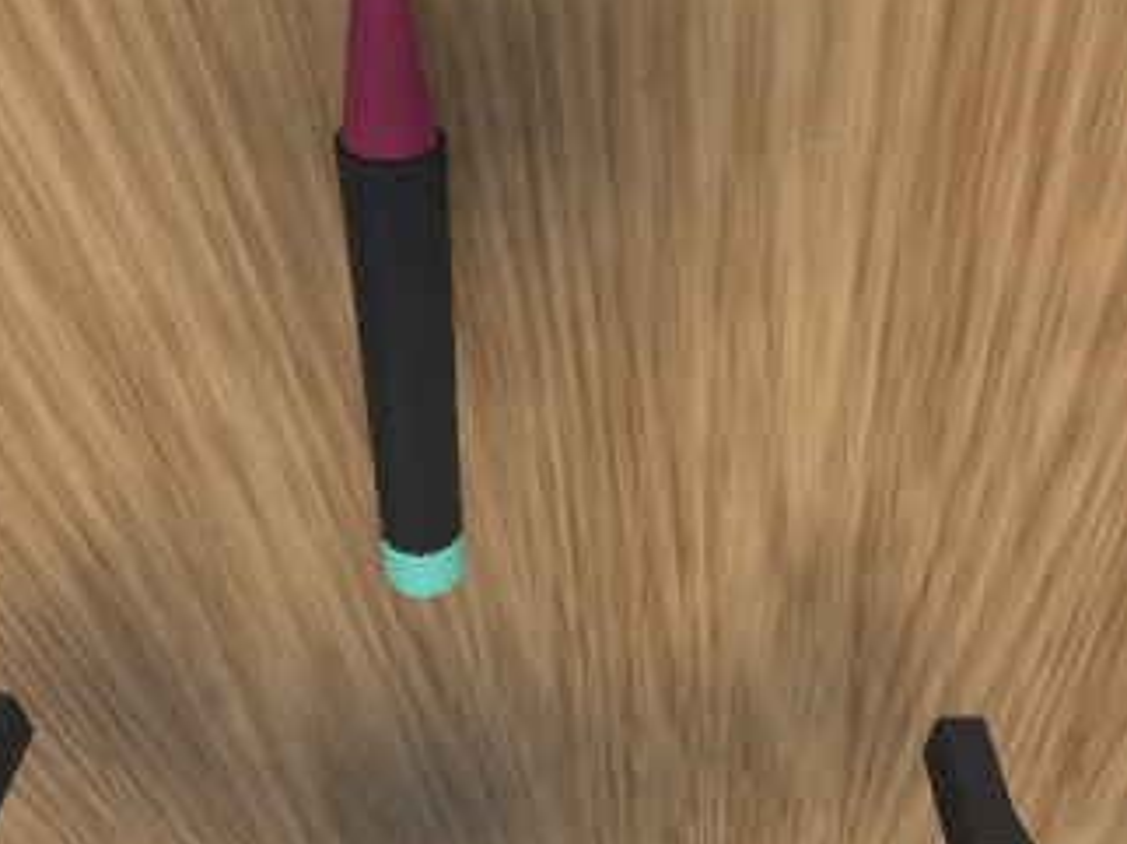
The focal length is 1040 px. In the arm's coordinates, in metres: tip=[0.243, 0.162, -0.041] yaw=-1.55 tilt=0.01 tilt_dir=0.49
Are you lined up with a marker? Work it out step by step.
Marker: pixel (400, 253)
Where the gripper would land: (506, 415)
Gap right in the image ≈ -0.011 m
Gap up in the image ≈ 0.035 m
Image right, in the arm's axes = (cos(yaw), sin(yaw)) = (cos(-1.55), sin(-1.55)) = (0.021, -1.000)
Image up, in the arm's axes = (-sin(yaw), cos(yaw)) = (1.000, 0.021)
Move = gap right · image right + gap up · image up = -0.011 · (0.021, -1.000) + 0.035 · (1.000, 0.021) = (0.035, 0.012) m
Target = tip + move = (0.243, 0.162) + (0.035, 0.012) = (0.278, 0.174) m
Distance to move = √(0.035² + 0.012²) = 0.037 m
Lined up (within 0.02 m)? 0.037 ≥ 0.02, so no
